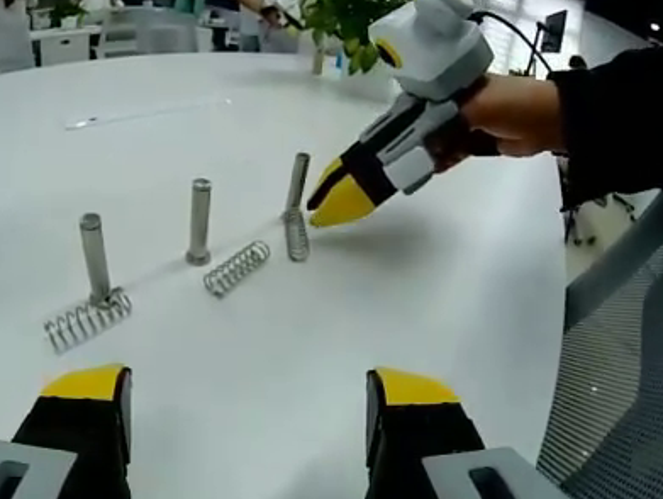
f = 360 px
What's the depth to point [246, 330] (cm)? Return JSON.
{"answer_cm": 19.4}
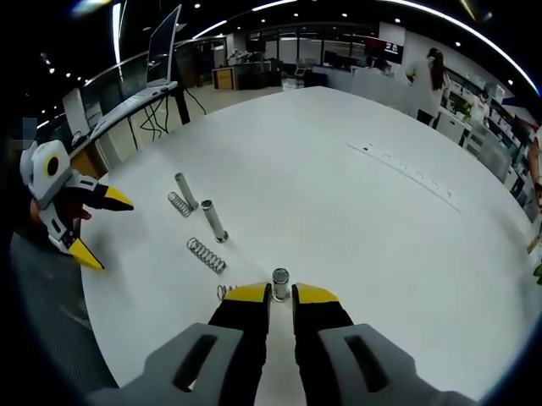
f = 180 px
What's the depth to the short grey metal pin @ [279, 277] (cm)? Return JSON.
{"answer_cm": 12.6}
